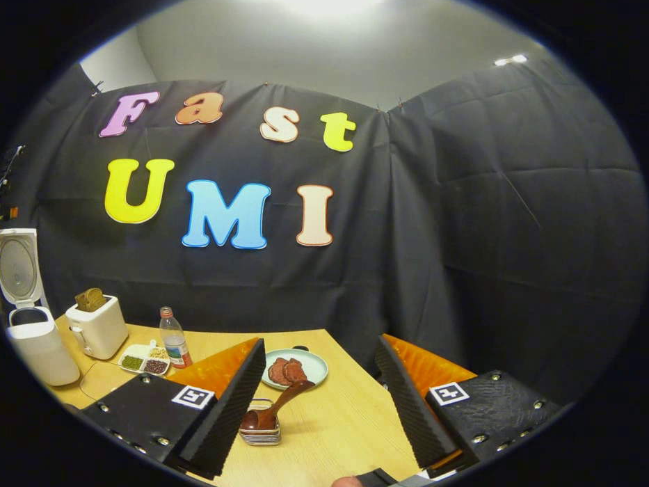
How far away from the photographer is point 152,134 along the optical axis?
0.686 metres

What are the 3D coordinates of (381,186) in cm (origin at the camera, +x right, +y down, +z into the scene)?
(29.9, -33.5, 110.0)

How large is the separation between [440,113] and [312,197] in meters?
0.821

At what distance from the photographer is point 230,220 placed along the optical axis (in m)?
0.896

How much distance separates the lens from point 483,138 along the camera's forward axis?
0.610 meters

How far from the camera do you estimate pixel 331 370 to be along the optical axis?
53.7cm

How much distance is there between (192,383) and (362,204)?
1.119 meters

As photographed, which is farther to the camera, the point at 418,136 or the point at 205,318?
the point at 418,136

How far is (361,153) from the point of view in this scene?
114.3cm

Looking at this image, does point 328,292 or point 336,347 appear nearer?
point 336,347

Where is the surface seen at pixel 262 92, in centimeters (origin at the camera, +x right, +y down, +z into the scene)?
(-33.4, -95.6, 92.5)

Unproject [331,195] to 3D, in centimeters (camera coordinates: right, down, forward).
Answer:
(3.5, -27.1, 107.5)

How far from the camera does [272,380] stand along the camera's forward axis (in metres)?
0.459

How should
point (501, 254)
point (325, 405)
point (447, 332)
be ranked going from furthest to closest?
1. point (447, 332)
2. point (501, 254)
3. point (325, 405)

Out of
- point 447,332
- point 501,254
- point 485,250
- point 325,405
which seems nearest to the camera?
point 325,405

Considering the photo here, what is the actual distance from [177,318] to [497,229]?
4.390 feet

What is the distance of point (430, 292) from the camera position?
816mm

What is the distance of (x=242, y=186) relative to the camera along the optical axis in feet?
3.002

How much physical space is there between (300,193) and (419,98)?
0.938 metres

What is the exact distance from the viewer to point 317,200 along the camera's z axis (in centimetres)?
104.3

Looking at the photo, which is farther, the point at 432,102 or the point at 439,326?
the point at 432,102

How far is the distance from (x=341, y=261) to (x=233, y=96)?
3.797 ft

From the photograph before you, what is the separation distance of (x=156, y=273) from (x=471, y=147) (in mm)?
1444
